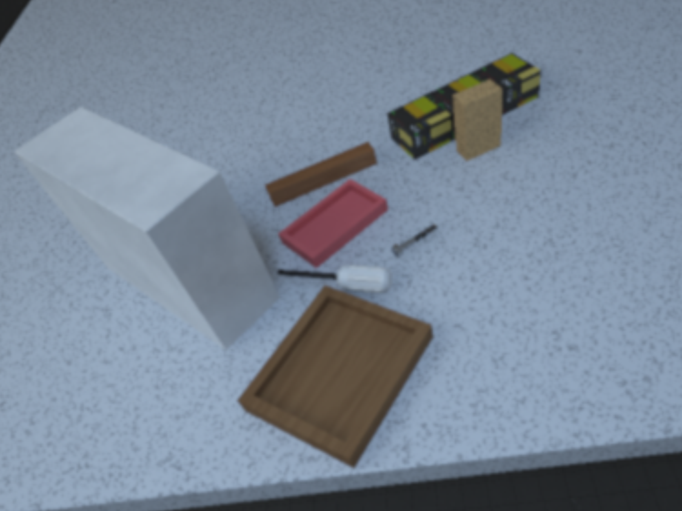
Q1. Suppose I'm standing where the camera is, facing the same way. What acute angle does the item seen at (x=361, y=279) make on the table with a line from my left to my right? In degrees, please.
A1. 16°.

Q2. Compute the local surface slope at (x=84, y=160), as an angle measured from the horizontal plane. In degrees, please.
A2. 0°.

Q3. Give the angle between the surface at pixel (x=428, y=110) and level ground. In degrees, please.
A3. 0°.

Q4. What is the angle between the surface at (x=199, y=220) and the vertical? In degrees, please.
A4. 0°.

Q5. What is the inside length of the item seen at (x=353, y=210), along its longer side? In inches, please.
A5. 3 in.

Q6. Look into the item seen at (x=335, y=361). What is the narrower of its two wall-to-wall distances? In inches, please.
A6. 3 in.

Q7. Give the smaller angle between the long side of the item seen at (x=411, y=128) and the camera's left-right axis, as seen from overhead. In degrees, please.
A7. 27°.

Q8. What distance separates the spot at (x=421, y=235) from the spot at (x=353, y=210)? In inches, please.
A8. 3 in.

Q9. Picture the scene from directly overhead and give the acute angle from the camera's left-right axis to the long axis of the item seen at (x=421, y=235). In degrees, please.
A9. 33°.

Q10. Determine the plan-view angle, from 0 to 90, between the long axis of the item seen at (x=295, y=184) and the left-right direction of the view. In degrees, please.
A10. 22°.

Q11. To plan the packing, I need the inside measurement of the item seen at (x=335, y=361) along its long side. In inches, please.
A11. 4 in.

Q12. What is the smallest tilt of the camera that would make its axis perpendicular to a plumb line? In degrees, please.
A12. 45°.

